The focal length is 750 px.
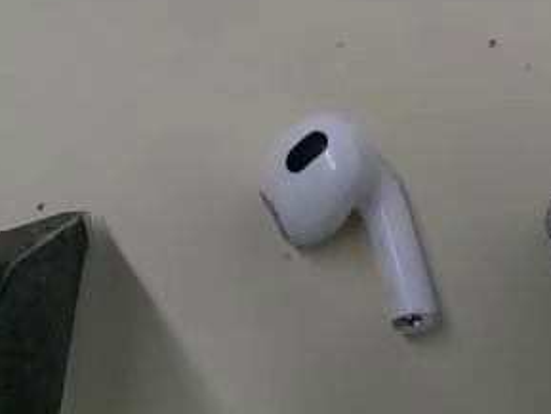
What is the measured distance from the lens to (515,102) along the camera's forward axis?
4.41 inches

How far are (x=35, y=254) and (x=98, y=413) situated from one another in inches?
1.15

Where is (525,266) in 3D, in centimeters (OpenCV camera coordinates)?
(3.5, 0.8, 10.5)

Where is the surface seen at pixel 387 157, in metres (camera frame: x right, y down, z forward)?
(0.016, -0.007, 0.109)

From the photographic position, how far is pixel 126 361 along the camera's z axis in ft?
0.339

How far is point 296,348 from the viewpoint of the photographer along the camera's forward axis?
0.103m

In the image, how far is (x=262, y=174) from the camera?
10.7 cm

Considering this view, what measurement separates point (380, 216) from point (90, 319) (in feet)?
0.141

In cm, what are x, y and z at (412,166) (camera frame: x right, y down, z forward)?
(2.0, -0.6, 10.9)

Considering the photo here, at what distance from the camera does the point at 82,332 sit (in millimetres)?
104

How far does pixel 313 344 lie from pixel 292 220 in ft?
0.056

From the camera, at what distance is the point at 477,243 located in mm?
106

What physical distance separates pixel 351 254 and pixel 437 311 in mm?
14

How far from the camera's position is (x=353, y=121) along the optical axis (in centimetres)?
11.0

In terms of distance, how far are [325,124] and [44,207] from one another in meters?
0.043

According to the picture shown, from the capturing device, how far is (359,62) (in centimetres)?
11.4

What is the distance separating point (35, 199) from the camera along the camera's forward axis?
110 millimetres
